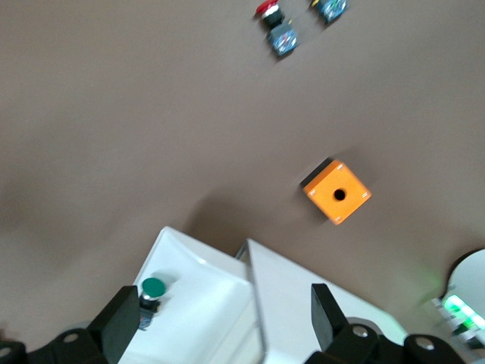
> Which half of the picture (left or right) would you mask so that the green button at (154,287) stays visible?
right
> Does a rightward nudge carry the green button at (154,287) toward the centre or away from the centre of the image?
toward the centre
